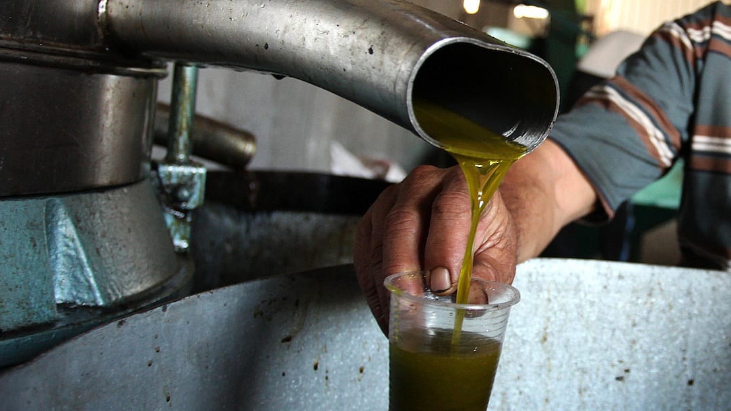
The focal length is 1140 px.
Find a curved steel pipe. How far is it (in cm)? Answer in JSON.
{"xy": [335, 46], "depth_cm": 50.5}
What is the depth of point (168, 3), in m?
0.57
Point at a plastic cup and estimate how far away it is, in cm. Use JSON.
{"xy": [442, 360], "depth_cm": 61.0}
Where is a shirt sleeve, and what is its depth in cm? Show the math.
Location: (637, 113)
Opposite edges: (587, 219), (715, 3)
Apparent size = √((715 - 587)² + (219 - 3)²) = 251 px
Real size ≈ 23.6 cm
Depth = focal length × real size / apparent size = 1140 × 23.6 / 251 = 107.2 cm
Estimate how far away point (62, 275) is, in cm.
60.6
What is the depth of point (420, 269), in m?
0.65
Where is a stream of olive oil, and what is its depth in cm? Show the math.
Location: (473, 165)
Opposite edges: (457, 330), (459, 114)
Apparent size = √((459 - 457)² + (330 - 114)²) = 216 px
Real size ≈ 11.2 cm
Depth = focal length × real size / apparent size = 1140 × 11.2 / 216 = 59.1 cm
